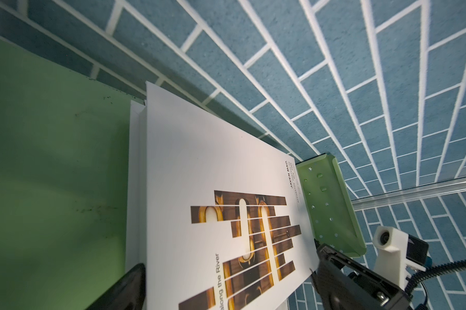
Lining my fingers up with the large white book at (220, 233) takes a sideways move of 1 centimeter left.
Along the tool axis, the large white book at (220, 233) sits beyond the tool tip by 4 centimeters.
